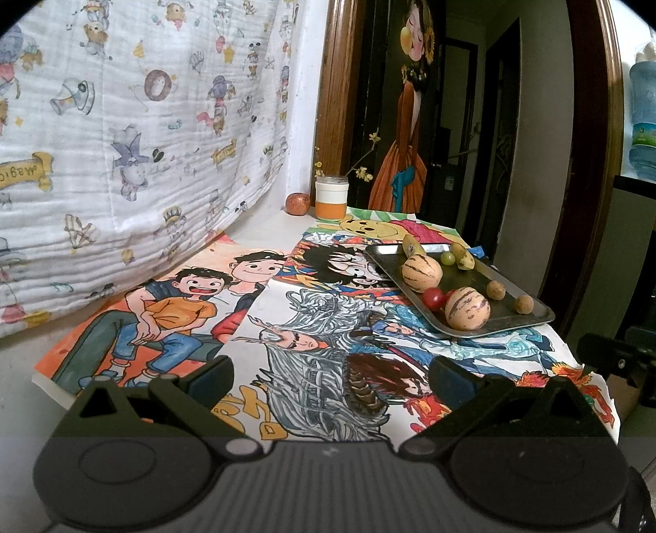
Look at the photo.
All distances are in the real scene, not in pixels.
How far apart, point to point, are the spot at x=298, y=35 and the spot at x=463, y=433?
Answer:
909 mm
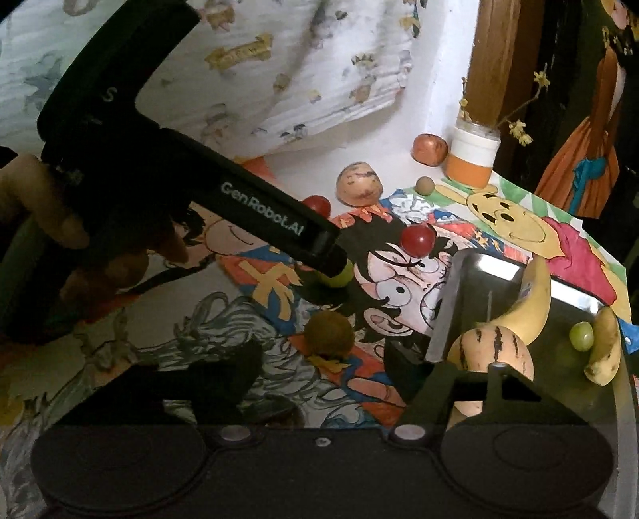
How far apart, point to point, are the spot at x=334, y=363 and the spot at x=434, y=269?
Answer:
142 mm
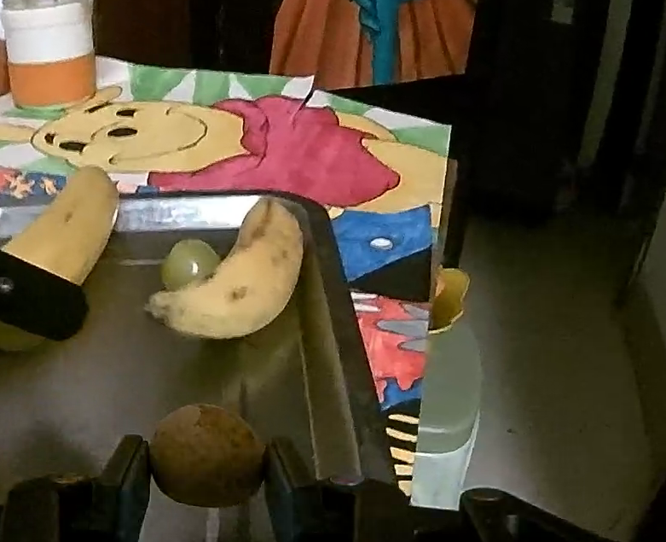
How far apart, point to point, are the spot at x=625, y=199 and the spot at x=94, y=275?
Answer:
2309 mm
